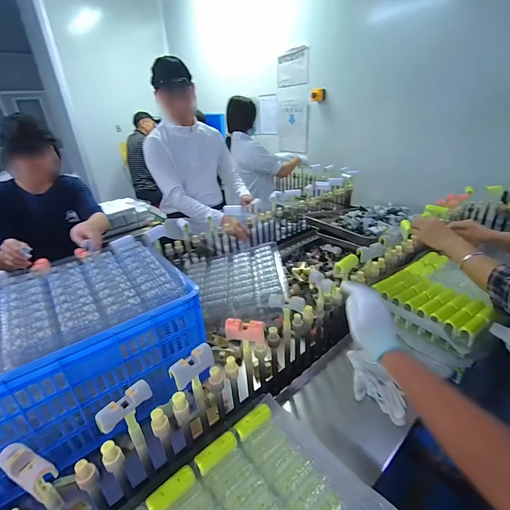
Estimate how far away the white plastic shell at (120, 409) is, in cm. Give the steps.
Endpoints: (98, 427), (149, 384)
True size ≈ 9.6 cm
Apparent size = √((149 - 98)² + (427 - 384)²) = 67 px
Focal length ≈ 290 px
Depth = focal length · true size / apparent size = 290 · 9.6 / 67 = 41.6 cm
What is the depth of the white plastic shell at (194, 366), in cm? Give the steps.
Endpoints: (174, 380), (212, 350)
True size ≈ 8.0 cm
Apparent size = √((212 - 174)² + (380 - 350)²) = 48 px
Depth = focal length · true size / apparent size = 290 · 8.0 / 48 = 48.3 cm
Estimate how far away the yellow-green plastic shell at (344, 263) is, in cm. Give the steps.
Endpoints: (335, 274), (356, 255)
True size ≈ 7.3 cm
Apparent size = √((356 - 335)² + (274 - 255)²) = 28 px
Depth = focal length · true size / apparent size = 290 · 7.3 / 28 = 75.6 cm
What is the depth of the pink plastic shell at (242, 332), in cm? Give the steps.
Endpoints: (224, 328), (264, 333)
True size ≈ 7.6 cm
Apparent size = √((264 - 224)² + (333 - 328)²) = 40 px
Depth = focal length · true size / apparent size = 290 · 7.6 / 40 = 55.1 cm
